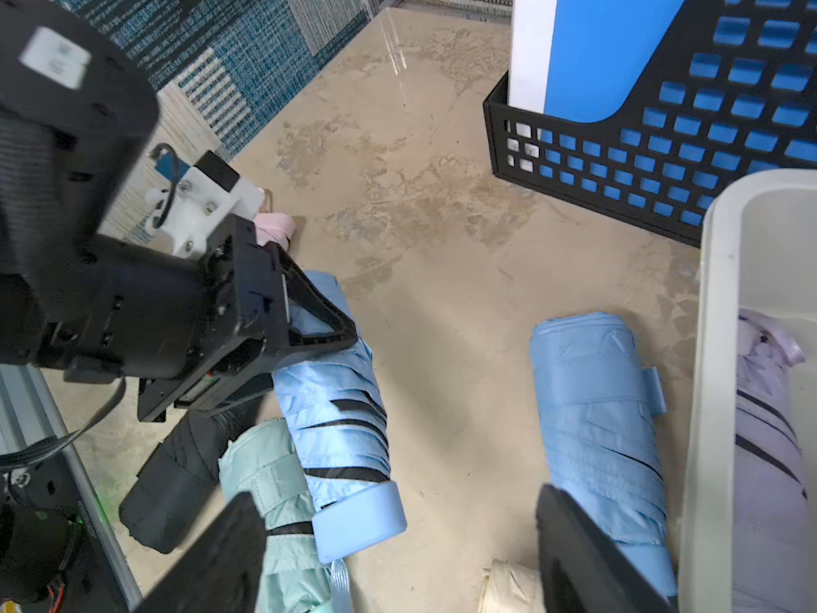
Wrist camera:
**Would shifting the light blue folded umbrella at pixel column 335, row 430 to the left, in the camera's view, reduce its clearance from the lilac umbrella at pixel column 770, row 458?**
no

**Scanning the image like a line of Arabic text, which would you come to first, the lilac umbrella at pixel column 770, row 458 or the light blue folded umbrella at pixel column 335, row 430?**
the lilac umbrella

